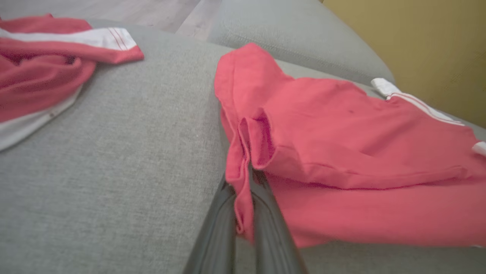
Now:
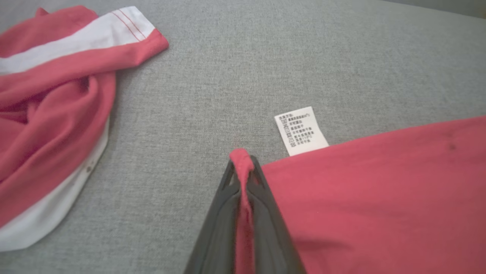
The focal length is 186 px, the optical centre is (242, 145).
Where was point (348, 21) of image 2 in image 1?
hidden
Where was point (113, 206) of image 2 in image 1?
[62, 142]
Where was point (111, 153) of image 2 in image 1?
[74, 110]
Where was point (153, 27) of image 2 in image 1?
[135, 44]
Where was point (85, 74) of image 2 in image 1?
[74, 54]
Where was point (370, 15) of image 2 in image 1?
[295, 71]
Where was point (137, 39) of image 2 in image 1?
[120, 48]
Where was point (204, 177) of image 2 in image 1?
[144, 135]
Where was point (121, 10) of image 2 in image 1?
[115, 29]
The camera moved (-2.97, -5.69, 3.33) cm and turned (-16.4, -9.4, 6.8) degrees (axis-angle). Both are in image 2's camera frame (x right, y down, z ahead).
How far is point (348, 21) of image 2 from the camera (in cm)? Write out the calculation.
In image 1: hidden, so can't triangulate
Depth by eye ≈ 17.2 cm
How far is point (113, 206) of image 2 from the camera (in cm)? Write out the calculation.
In image 1: (62, 142)
Lens distortion: too large to triangulate
Depth by eye ≈ 9.7 cm
